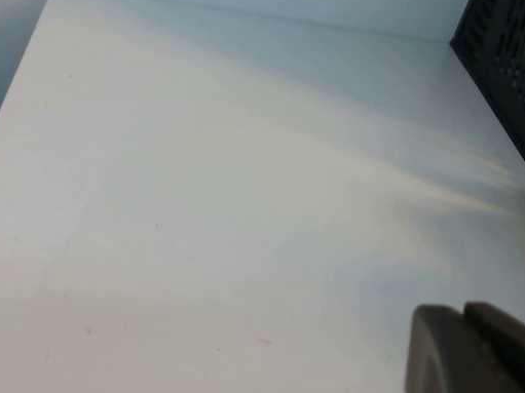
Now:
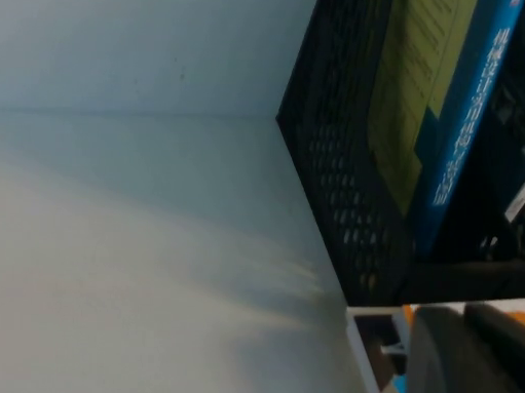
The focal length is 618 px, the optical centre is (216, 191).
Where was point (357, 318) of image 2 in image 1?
out of view
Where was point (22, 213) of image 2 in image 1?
[189, 78]
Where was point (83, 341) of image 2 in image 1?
[252, 180]
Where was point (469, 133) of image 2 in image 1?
out of view
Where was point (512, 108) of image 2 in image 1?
out of view
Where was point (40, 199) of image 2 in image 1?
[207, 70]
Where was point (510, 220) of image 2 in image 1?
out of view
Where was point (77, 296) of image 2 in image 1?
[245, 146]
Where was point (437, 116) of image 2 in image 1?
out of view
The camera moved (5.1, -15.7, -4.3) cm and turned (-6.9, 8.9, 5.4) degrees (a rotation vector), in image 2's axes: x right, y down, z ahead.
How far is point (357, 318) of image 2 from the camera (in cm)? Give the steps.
Match in image 1: out of view, so can't triangulate
Depth by eye ≈ 41.1 cm
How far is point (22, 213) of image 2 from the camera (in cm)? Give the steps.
Match in image 1: (189, 78)
Lens distortion: small
With the camera's turn undone = (189, 78) rotated by (6.9, -8.9, -5.4) degrees = (74, 4)
Parallax in y = 4 - 213 = -209 px
Pixels from centre = 4 - 191 = -187 px
Depth = (focal length · move down - pixels from centre · move ahead) / parallax = (618 · (-15.7) - (-187) · (-4.3)) / (-209) = (-9702.6 - 804.1) / (-209) = -10506.7 / (-209) = 50.3 cm
